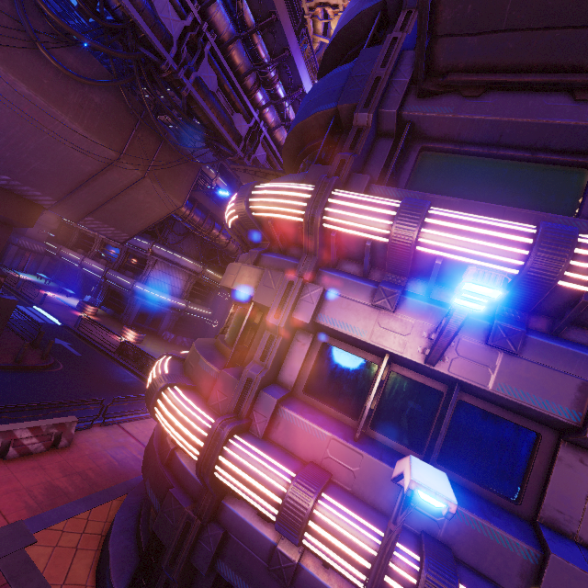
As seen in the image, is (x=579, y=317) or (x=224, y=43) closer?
(x=579, y=317)

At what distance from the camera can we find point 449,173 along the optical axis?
6.18m

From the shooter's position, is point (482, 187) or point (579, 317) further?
point (482, 187)

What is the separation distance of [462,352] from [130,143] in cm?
1614

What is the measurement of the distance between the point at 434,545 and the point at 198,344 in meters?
6.10

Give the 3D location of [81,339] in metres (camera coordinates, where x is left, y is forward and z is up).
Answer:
(15.76, 21.78, -3.37)

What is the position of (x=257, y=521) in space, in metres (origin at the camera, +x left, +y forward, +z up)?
(0.64, 5.18, -4.01)

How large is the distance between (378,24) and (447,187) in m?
4.94

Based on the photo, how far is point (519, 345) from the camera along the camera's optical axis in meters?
4.35

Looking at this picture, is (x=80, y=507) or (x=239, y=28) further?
(x=239, y=28)

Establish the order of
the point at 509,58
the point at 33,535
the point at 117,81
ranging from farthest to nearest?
the point at 117,81, the point at 33,535, the point at 509,58

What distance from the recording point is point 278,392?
5.67 metres

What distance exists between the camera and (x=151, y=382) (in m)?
6.27

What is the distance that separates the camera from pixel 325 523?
4016 mm

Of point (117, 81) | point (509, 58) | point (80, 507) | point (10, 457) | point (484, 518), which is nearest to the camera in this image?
point (484, 518)

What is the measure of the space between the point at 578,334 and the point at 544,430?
154cm

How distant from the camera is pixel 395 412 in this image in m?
5.43

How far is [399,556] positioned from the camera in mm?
3701

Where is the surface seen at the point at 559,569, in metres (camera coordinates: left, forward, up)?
(-3.28, 3.63, -3.40)

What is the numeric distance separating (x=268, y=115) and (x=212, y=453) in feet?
57.8

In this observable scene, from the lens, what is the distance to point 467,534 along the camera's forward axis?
412 cm

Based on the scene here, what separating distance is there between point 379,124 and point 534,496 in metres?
7.22

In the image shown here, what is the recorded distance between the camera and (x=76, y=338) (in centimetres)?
2158
